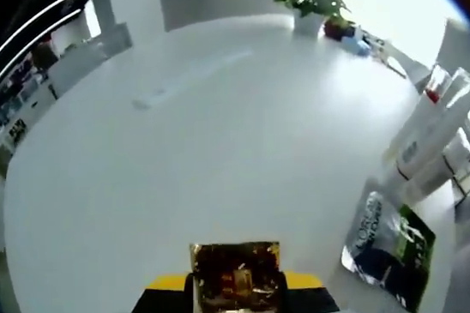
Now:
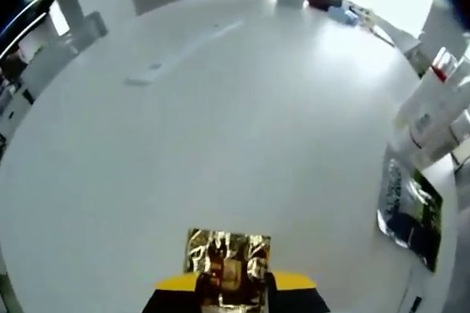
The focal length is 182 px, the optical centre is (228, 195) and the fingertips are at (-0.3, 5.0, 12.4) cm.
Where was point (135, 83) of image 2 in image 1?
[142, 105]
